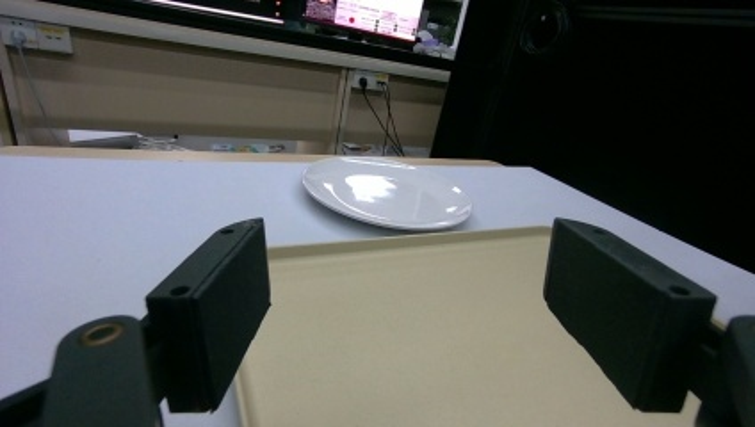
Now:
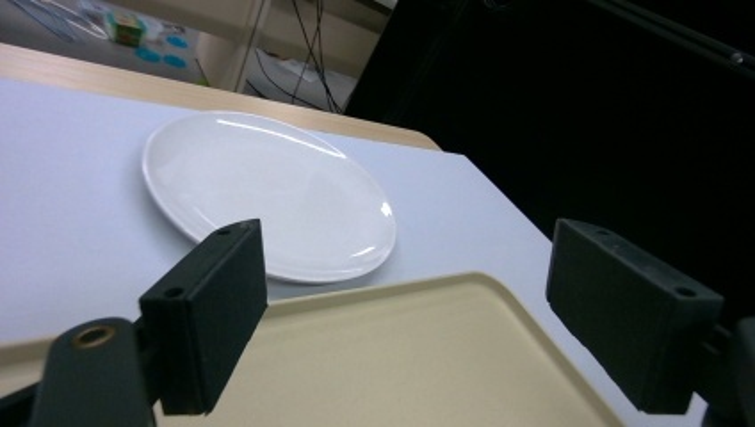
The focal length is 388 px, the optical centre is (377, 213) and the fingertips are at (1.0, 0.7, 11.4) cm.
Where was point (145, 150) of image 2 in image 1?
[302, 175]
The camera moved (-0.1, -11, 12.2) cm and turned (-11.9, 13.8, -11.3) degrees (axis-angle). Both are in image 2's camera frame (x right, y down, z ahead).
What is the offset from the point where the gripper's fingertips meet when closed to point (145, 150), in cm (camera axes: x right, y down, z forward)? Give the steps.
Same point in image 1: (302, 175)
Lens distortion: small
Without the rotation = (302, 175) rotated by (11.9, -13.8, 11.3) degrees = (211, 58)
Disparity in y = 58 - 150 = -92 px
Pixels from centre = 58 - 213 = -155 px
Depth = (focal length · move down - pixels from centre · move ahead) / disparity = (388 · (-11) - (-155) · 12.2) / (-92) = (-4268 - (-1891)) / (-92) = -2377 / (-92) = 25.8 cm
Right of the camera = (x - centre x) · depth / focal length = (145 - 377) · 25.8 / 388 = -15.4 cm
Down from the camera = (y - centre y) · depth / focal length = (150 - 213) · 25.8 / 388 = -4.2 cm
From the fingertips = (right, down, depth) - fingertips = (-15.4, -4.2, 25.8) - (1.0, 0.7, 11.4) = (-16.4, -4.9, 14.4) cm
Would the fingertips close on that exact spot? no
